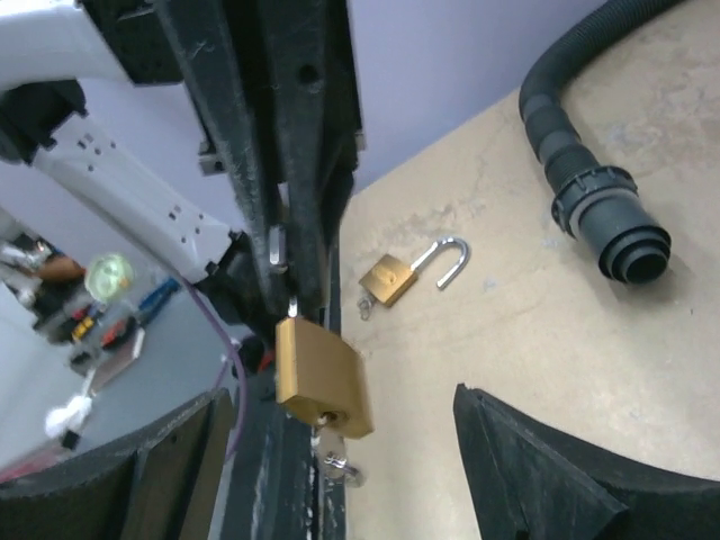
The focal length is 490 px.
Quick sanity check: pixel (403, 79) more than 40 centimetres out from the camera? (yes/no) Yes.
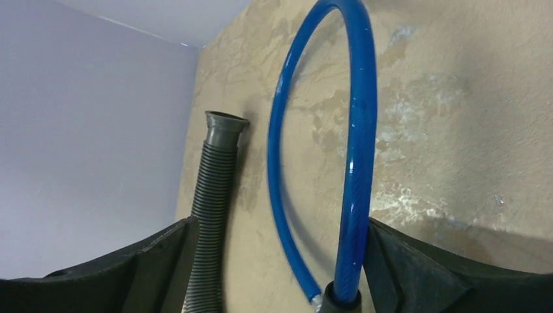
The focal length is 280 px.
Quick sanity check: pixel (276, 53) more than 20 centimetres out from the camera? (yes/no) Yes.
